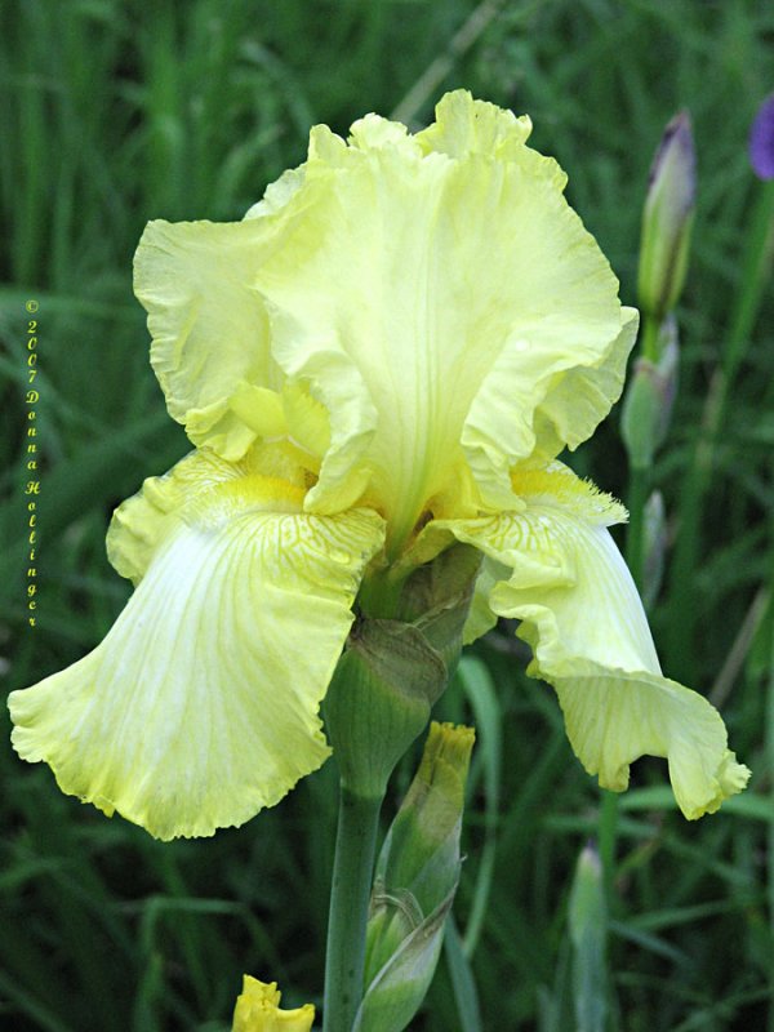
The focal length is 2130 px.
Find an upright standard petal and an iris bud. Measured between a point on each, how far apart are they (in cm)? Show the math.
Upright standard petal: pixel (395, 319), depth ≈ 39.9 cm
Iris bud: pixel (668, 219), depth ≈ 56.4 cm
Offset in the image plane ≈ 8.4 cm
Depth offset = 56.4 - 39.9 = 16.5 cm
Straight-line distance = √(offset in the image plane² + depth offset²) = √(8.4² + 16.5²) = 18.5 cm
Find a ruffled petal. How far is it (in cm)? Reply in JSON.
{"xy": [205, 655], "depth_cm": 37.0}
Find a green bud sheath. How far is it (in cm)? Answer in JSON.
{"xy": [381, 701], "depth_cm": 39.8}
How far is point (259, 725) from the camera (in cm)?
36.9
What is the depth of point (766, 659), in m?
0.613
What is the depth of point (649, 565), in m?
0.552
